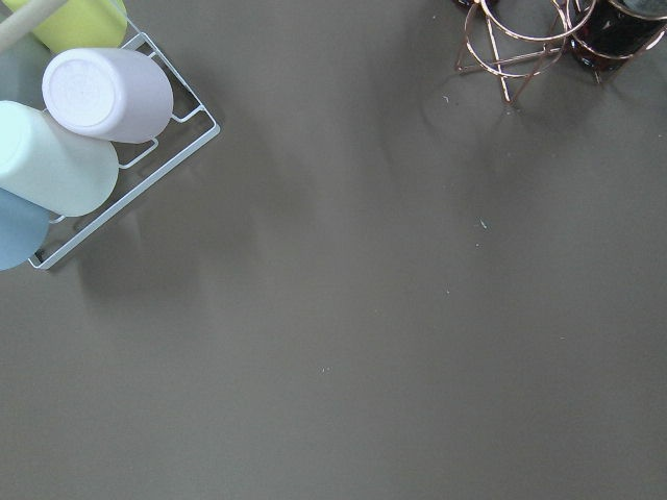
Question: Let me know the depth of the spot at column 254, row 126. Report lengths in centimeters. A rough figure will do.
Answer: Around 49 centimeters.

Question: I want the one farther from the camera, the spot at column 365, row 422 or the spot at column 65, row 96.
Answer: the spot at column 365, row 422

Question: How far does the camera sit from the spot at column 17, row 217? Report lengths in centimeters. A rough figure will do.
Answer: The camera is 37 centimeters from the spot at column 17, row 217.

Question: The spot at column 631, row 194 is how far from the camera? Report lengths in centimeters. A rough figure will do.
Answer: It's 45 centimeters away.

